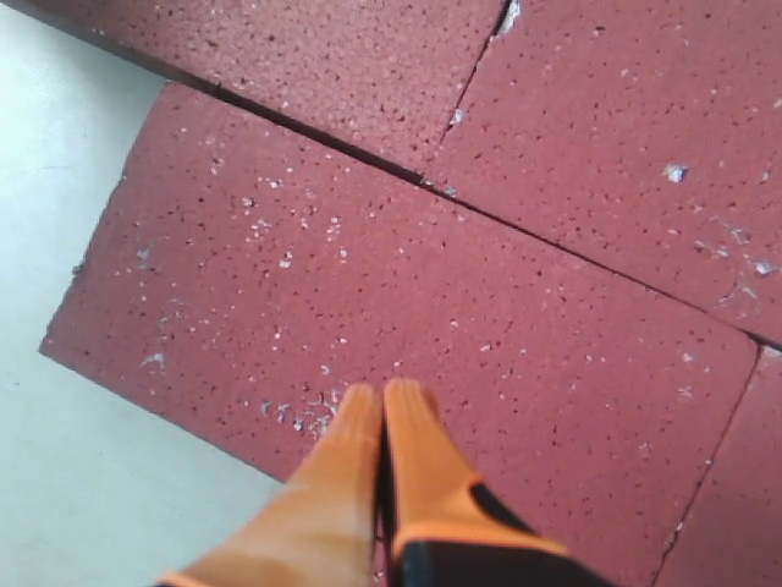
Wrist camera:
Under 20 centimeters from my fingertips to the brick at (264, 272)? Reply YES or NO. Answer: YES
